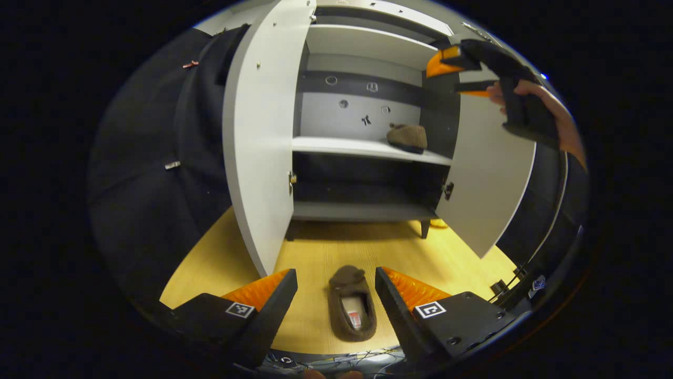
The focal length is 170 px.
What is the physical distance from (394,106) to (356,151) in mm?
409

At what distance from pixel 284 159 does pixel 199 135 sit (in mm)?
788

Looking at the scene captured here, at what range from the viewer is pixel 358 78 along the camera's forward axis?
53.1cm

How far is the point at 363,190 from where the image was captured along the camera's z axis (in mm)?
618

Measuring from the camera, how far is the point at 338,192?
0.589 m

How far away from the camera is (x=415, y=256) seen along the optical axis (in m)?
0.449

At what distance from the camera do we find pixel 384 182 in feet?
2.347

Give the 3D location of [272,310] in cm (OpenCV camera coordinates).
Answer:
(-4.1, 8.7, 7.7)

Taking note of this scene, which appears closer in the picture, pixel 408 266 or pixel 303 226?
pixel 408 266

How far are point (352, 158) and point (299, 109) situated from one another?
302 millimetres

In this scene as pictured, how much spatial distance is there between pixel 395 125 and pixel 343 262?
1.657 ft

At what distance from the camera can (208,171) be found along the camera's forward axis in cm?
76.1

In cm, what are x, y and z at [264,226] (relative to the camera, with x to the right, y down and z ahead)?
(-11.1, 6.2, 24.2)

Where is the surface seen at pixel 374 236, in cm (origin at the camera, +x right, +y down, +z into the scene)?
(13.5, 17.6, 55.2)

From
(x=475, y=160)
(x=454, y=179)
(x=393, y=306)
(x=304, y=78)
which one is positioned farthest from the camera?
(x=304, y=78)

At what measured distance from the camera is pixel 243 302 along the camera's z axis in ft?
0.248

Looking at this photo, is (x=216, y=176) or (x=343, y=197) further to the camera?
(x=216, y=176)

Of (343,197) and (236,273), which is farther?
(343,197)

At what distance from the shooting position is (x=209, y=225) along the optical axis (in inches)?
31.73

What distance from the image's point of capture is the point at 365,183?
68.5 centimetres

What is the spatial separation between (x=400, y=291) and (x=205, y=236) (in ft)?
2.002

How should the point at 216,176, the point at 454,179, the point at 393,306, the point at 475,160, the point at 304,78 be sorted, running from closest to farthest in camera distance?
the point at 393,306 → the point at 475,160 → the point at 454,179 → the point at 304,78 → the point at 216,176

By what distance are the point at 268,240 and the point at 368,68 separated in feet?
2.477
